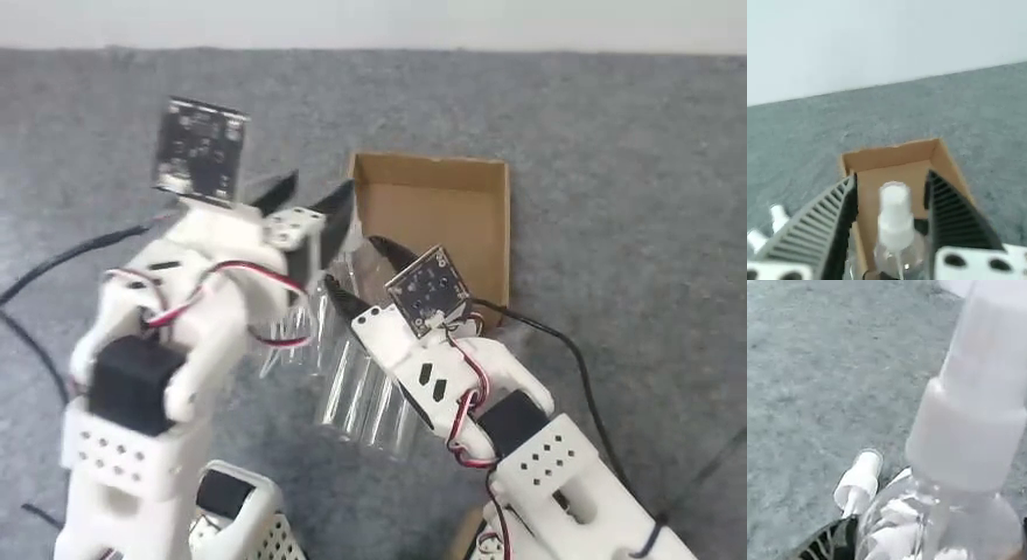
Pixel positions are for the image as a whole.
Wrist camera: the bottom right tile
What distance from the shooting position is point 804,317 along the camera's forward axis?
52.9 centimetres

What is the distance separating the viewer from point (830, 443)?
384 mm

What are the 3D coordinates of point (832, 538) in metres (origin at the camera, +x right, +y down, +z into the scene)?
(-0.012, 0.026, 0.115)

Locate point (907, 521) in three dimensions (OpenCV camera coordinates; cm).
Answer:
(0.4, 2.2, 11.2)

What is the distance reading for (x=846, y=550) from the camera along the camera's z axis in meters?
0.11

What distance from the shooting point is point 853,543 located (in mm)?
116

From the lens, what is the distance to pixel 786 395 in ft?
1.40

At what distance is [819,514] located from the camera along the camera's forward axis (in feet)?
1.08

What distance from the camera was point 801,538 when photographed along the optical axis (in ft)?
1.04

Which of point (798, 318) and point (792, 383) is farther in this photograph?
point (798, 318)

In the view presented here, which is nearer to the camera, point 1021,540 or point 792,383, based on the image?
point 1021,540

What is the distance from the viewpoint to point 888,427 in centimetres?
40.0

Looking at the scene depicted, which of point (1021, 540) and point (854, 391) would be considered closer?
point (1021, 540)

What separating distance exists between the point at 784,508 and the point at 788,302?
28.2 centimetres

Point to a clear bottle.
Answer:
(910, 541)

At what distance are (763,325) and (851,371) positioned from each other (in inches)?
4.35

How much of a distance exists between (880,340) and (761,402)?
0.448 feet

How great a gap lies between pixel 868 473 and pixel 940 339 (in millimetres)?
214
